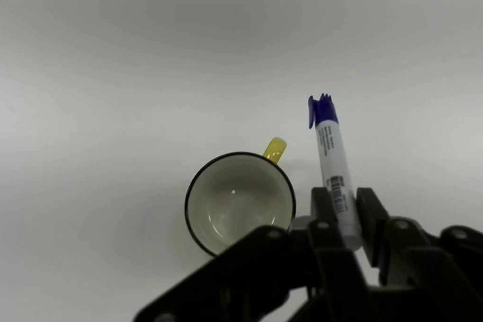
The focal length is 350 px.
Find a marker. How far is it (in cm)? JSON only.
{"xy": [323, 114], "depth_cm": 21.0}
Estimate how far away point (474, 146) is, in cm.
42.8
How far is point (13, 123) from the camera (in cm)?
37.5
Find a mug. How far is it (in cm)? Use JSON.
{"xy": [239, 194], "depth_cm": 38.2}
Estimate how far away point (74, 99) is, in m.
0.386
